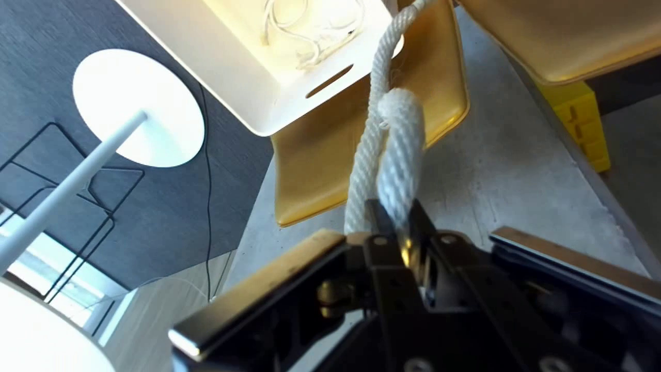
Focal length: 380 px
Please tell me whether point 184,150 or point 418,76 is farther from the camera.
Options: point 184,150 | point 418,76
point 184,150
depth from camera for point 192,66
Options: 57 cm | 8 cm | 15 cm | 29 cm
57 cm
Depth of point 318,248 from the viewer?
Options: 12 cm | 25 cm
12 cm
